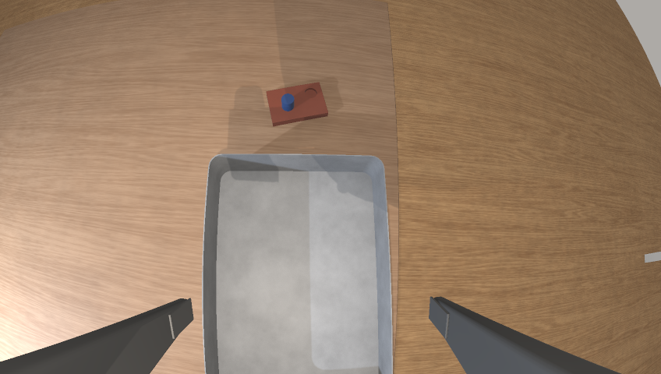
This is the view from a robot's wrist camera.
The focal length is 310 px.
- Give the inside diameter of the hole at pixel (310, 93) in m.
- 0.024 metres
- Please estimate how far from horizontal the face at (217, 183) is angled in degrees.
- 89°
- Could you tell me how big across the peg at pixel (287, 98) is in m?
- 0.024 metres
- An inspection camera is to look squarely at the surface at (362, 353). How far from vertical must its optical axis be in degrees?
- 0°
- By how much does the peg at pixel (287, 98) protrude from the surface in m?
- 0.026 metres
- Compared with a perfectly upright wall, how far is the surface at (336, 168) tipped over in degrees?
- 2°
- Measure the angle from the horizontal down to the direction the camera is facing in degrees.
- 73°
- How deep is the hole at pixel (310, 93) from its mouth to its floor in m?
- 0.006 metres
